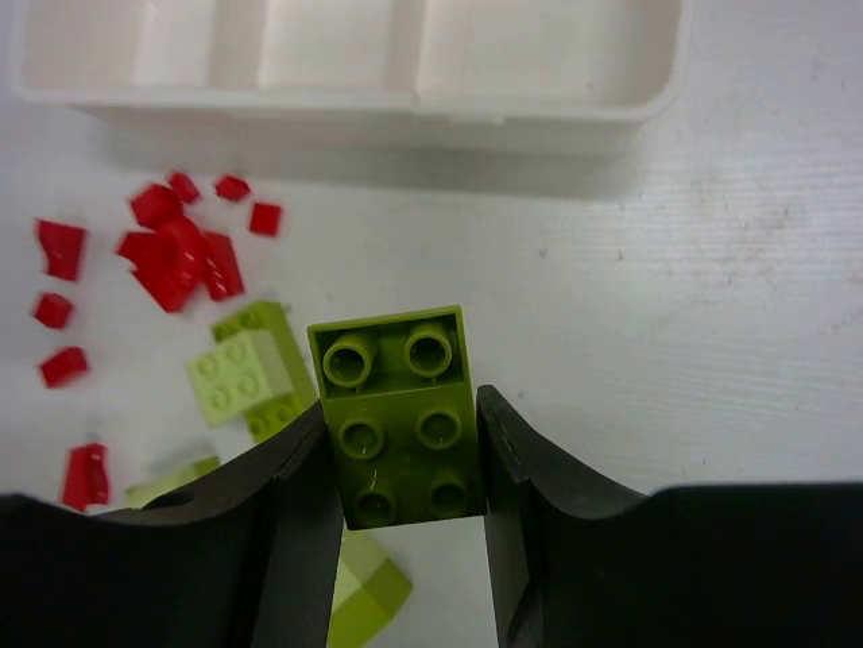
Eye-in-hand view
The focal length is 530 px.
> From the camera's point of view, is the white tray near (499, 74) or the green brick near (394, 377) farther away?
The white tray.
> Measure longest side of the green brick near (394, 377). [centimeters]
4.6 centimeters.
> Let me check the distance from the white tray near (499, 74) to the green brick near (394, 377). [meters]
0.177 meters.
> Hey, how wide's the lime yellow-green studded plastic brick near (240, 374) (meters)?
0.041 meters.
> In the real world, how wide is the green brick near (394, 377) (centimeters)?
3.1 centimeters.
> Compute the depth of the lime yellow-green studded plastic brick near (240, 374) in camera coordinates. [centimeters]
23.3 centimeters.
